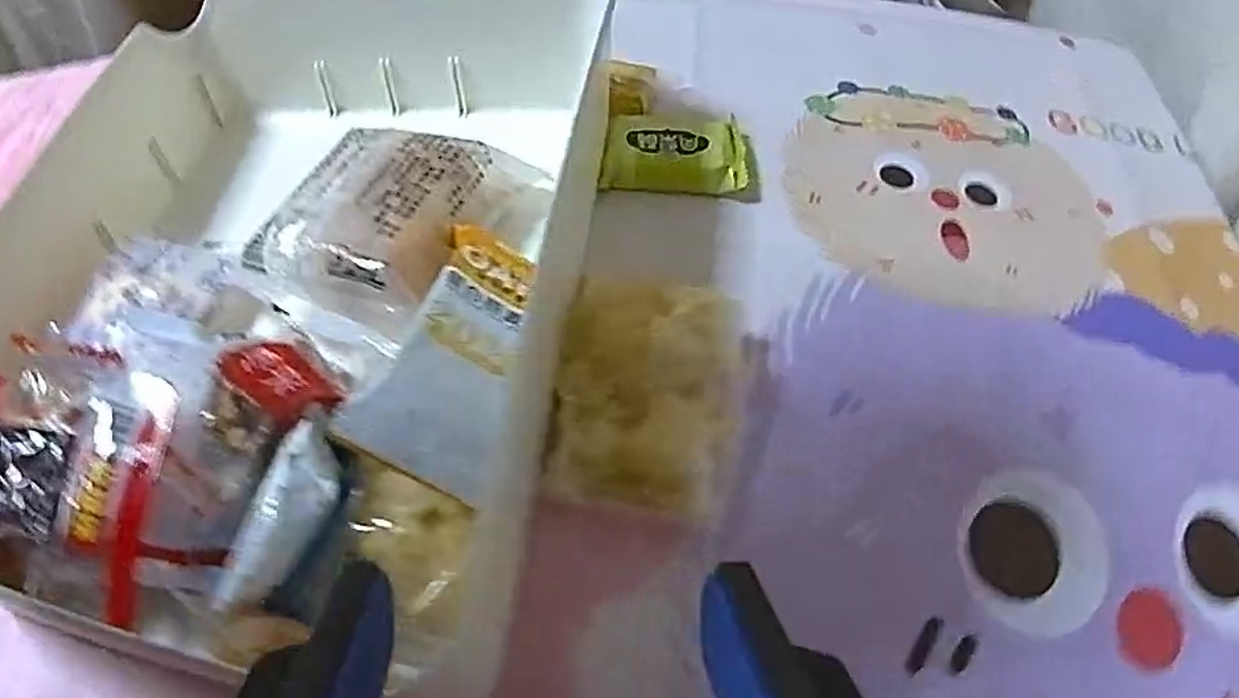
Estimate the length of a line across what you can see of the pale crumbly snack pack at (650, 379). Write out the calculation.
True size ≈ 8.3 cm
Edges: (626, 507), (670, 281)
Size in the image = √((670 − 626)² + (507 − 281)²) = 230 px
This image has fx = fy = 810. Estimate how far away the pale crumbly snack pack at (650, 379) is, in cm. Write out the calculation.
Distance from the camera = focal length × true size ÷ size in the image = 810 × 8.3 ÷ 230 = 29.2 cm
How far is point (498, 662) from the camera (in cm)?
24.7
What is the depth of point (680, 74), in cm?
41.9
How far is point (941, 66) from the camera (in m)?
0.414
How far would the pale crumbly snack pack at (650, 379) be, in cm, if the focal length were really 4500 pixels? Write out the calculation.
Distance from the camera = focal length × true size ÷ size in the image = 4500 × 8.3 ÷ 230 = 162.4 cm
